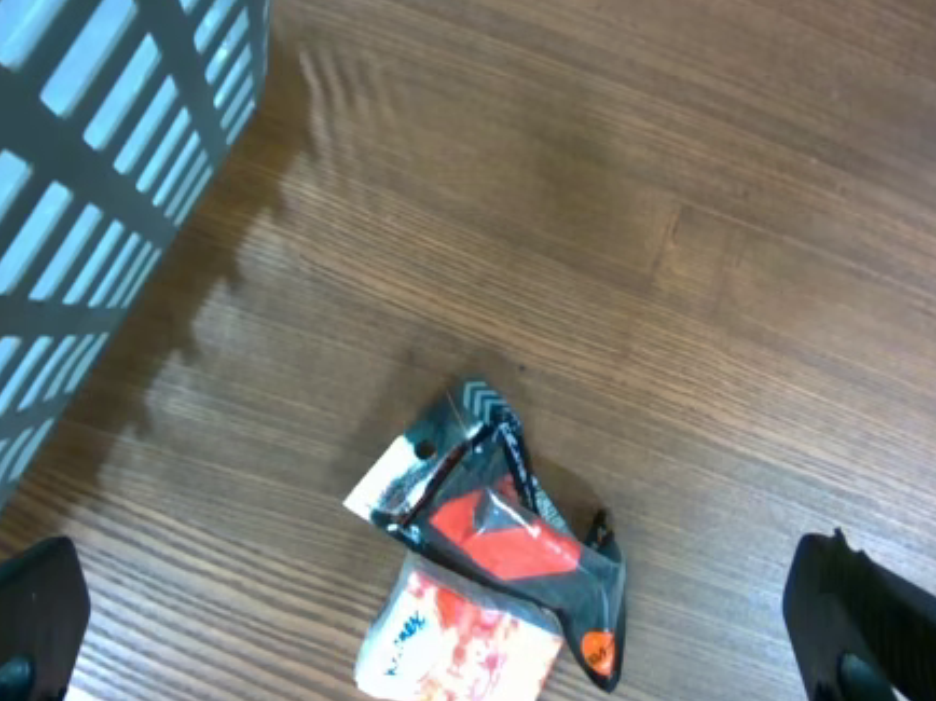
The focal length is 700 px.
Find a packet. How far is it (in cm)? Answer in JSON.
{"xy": [449, 490], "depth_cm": 30.1}
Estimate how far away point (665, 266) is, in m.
0.337
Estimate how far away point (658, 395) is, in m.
0.333
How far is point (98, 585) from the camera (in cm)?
29.6
